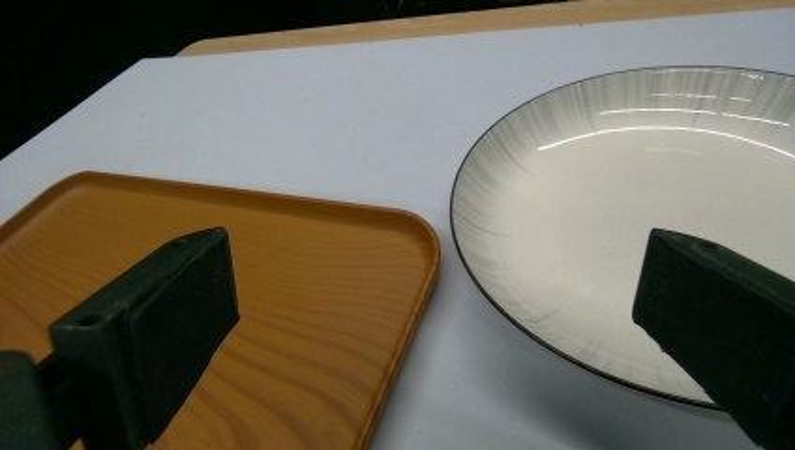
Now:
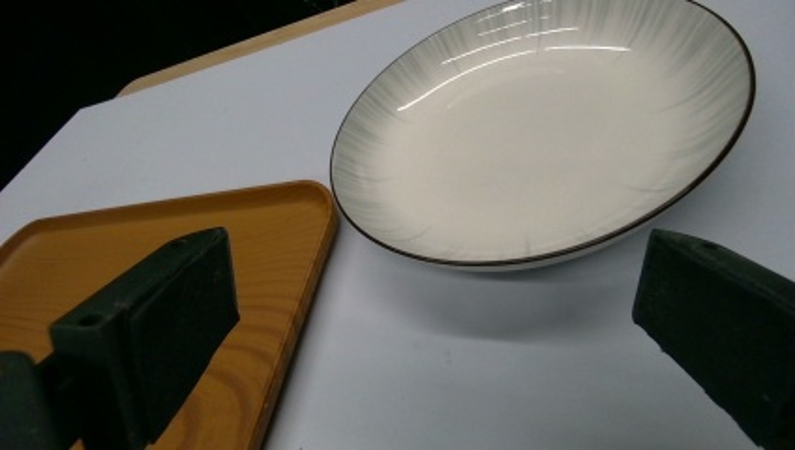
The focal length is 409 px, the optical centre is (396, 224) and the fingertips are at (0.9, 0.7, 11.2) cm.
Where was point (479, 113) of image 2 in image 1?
[612, 182]
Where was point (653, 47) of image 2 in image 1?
out of view
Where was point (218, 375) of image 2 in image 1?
[282, 417]
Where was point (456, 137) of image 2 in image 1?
[584, 204]
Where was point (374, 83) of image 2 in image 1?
[502, 120]
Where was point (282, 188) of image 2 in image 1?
[374, 212]
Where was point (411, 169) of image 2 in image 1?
[530, 229]
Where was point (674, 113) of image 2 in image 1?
out of view
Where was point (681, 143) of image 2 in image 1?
out of view
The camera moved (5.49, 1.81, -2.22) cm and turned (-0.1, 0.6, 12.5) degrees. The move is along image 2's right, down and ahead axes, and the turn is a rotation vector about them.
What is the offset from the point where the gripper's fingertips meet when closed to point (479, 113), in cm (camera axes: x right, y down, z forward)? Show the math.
Match in image 1: (612, 182)
Lens distortion: small
With the camera's turn undone = (612, 182) rotated by (0.1, -0.6, -12.5) degrees = (592, 136)
Parallax in x = 592 − 479 = 113 px
Pixels from centre = 592 − 396 = 196 px
Depth = (focal length × move right − pixels from centre × move ahead) ÷ parallax = (409 × 5.49 − 196 × (-2.22)) ÷ 113 = (2245.41 − (-435.12)) ÷ 113 = 2680.53 ÷ 113 = 23.7 cm
Right of the camera = (x − centre x) × depth ÷ focal length = (479 − 396) × 23.7 ÷ 409 = 4.8 cm
Down from the camera = (y − centre y) × depth ÷ focal length = (113 − 224) × 23.7 ÷ 409 = -6.4 cm
Offset = (right, down, depth) − fingertips = (4.8, -6.4, 23.7) − (0.9, 0.7, 11.2) = (3.9, -7.1, 12.5) cm
Between the fingers? no
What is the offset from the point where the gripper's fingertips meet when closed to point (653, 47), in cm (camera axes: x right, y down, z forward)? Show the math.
Match in image 1: out of view, so can't triangulate
Estimated depth ≈ 18.7 cm
Right of the camera ≈ 11.9 cm
Down from the camera ≈ -8.2 cm
Offset = (right, down, depth) − fingertips = (11.9, -8.2, 18.7) − (0.9, 0.7, 11.2) = (11.0, -8.9, 7.5) cm
Between the fingers? no
